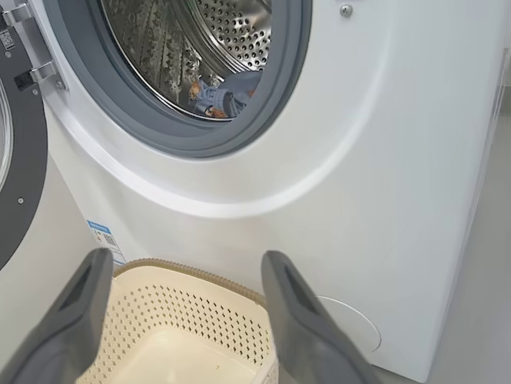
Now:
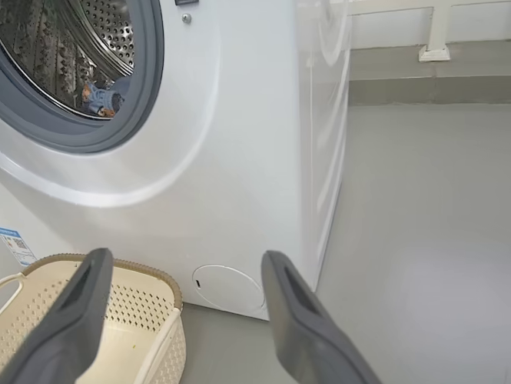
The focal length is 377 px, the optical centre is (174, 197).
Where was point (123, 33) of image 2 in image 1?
[235, 25]
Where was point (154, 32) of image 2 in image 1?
[300, 24]
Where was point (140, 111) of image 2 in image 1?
[267, 112]
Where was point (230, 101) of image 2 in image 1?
[391, 113]
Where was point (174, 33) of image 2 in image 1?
[325, 26]
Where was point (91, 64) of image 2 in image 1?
[197, 57]
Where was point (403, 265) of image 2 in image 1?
out of view
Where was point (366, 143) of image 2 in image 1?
[508, 162]
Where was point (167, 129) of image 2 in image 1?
[295, 139]
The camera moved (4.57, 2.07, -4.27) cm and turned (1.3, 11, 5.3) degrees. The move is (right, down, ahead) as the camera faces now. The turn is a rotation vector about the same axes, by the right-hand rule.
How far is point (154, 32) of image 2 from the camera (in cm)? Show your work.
Same point in image 1: (300, 24)
Lens distortion: small
Corrected for the turn = (300, 24) rotated by (-1.3, -11, -5.3) degrees = (208, 34)
Disparity in x = 208 - 154 = 54 px
Pixels from centre = 208 - 174 = 34 px
Depth = (focal length * move right - pixels from centre * move ahead) / disparity = (377 * 4.57 - 34 * (-4.27)) / 54 = (1722.89 - (-145.18)) / 54 = 1868.07 / 54 = 34.6 cm
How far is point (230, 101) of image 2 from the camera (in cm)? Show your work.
Same point in image 1: (391, 113)
Lens distortion: small
Corrected for the turn = (391, 113) rotated by (-1.3, -11, -5.3) degrees = (295, 114)
Disparity in x = 295 - 230 = 65 px
Pixels from centre = 295 - 174 = 121 px
Depth = (focal length * move right - pixels from centre * move ahead) / disparity = (377 * 4.57 - 121 * (-4.27)) / 65 = (1722.89 - (-516.67)) / 65 = 2239.56 / 65 = 34.5 cm
